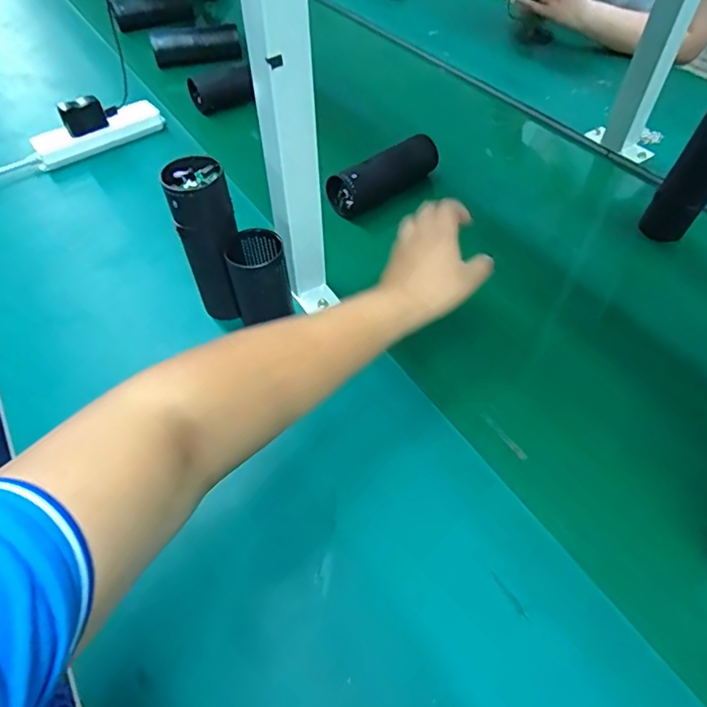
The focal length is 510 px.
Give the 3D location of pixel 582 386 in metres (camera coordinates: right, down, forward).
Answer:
(0.374, 0.054, 0.838)

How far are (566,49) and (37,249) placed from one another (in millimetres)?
1069

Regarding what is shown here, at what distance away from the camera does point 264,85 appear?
0.400 metres

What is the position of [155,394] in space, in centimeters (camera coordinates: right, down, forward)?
(-11.3, 2.3, 29.2)

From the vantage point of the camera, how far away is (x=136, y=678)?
0.348m

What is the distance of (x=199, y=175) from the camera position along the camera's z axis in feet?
1.511

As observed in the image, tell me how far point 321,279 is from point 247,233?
0.352 feet

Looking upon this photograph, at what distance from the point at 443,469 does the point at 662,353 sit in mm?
451

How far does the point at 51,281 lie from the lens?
1.978 ft

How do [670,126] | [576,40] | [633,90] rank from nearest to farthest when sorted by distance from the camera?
1. [633,90]
2. [670,126]
3. [576,40]

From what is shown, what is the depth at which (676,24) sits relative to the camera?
62.6 cm

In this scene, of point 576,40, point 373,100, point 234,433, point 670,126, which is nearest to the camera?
point 234,433

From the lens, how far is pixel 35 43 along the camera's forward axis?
3.483ft

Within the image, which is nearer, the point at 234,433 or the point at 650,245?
the point at 234,433

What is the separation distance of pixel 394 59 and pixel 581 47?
42.9cm

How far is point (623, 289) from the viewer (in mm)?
772

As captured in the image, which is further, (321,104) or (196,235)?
(321,104)

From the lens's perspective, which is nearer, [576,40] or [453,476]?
[453,476]

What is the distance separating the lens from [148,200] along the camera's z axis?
676 millimetres

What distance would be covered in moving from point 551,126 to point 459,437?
0.589m

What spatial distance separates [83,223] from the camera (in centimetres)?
66.9

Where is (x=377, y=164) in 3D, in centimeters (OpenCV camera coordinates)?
(3.1, -24.6, 66.8)

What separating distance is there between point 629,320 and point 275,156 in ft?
1.916
